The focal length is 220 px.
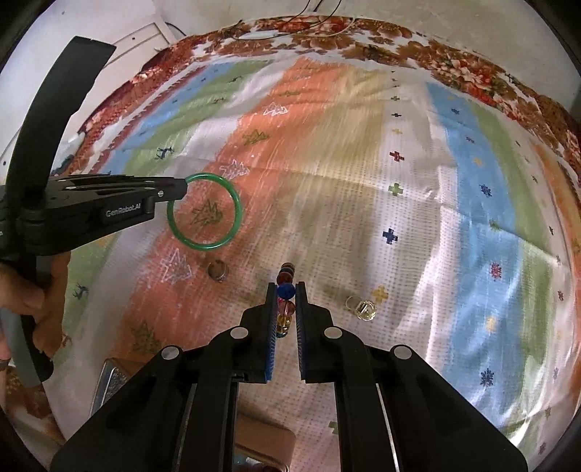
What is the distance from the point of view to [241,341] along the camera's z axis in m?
0.069

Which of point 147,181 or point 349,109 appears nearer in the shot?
point 147,181

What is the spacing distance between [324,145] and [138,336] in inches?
11.99

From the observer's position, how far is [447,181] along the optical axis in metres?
0.215

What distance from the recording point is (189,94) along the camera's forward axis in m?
0.400

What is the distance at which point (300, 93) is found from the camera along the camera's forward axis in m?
0.337

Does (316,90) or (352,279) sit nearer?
(352,279)

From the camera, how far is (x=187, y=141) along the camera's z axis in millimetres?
300

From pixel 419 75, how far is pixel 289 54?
13.69 inches

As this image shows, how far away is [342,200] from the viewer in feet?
0.725

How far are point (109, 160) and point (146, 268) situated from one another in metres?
0.315

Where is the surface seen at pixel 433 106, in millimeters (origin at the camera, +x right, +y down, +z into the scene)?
(273, -250, 305)

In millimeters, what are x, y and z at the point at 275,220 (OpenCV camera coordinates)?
(-14, -17, 220)

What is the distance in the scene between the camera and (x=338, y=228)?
0.208 m

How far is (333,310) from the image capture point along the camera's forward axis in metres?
0.175

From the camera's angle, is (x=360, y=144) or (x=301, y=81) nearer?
(x=360, y=144)

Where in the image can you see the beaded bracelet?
(285, 279)

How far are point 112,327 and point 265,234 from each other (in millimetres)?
203
